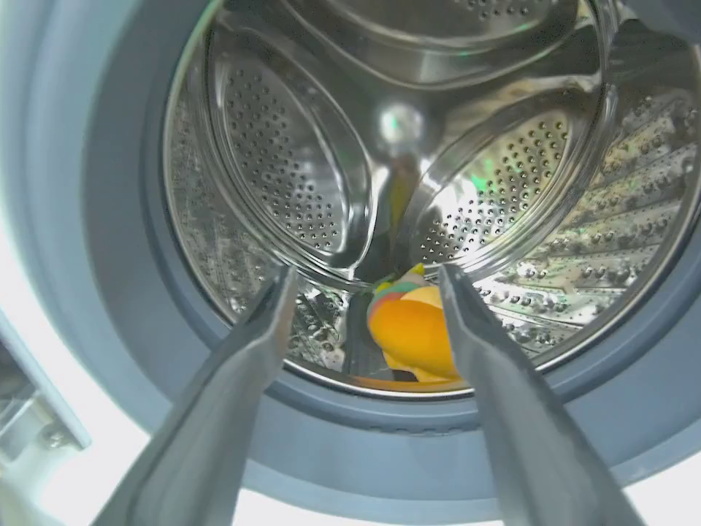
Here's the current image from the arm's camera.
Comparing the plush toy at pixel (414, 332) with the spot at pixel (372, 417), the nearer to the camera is the spot at pixel (372, 417).
